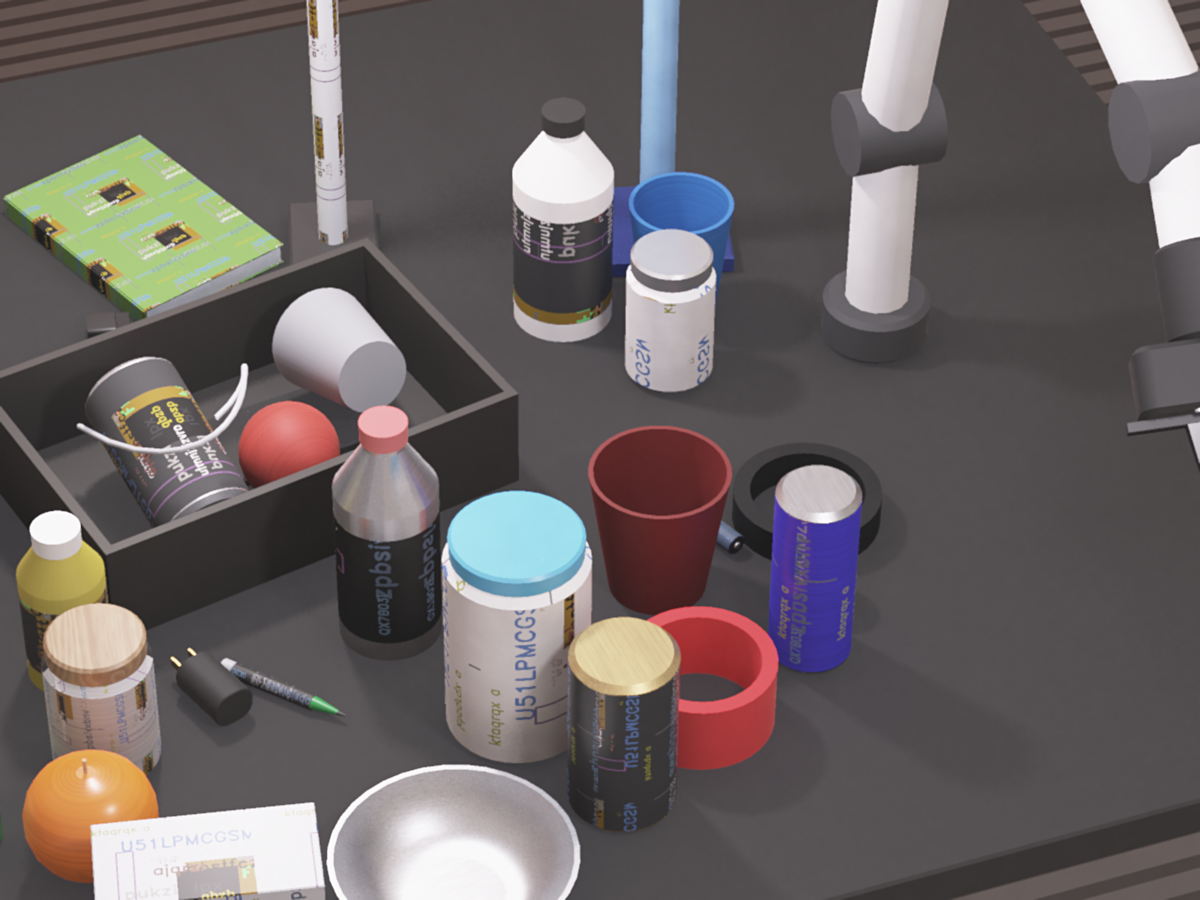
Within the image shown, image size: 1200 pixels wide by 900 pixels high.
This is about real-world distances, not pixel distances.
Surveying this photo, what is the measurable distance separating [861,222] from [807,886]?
527mm

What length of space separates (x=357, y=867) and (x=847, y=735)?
324 millimetres

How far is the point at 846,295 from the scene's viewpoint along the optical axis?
253.3 cm

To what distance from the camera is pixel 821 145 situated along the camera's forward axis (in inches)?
107.58

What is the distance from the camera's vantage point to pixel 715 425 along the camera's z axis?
2.48 meters

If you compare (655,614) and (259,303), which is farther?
(259,303)

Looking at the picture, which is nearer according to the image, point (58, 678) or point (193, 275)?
point (58, 678)

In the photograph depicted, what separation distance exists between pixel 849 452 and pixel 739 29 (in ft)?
1.78

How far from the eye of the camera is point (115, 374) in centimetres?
236.7

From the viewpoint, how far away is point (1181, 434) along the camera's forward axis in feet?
8.13

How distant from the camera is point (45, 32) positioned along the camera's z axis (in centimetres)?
443.2

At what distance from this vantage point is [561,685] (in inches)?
86.39

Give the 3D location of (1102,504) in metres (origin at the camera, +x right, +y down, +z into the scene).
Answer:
(0.334, 0.036, 2.422)

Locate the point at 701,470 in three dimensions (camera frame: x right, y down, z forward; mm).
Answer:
(65, 13, 2334)

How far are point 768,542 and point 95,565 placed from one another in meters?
0.44

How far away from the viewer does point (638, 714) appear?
212.1 centimetres

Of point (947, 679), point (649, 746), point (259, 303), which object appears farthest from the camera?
point (259, 303)
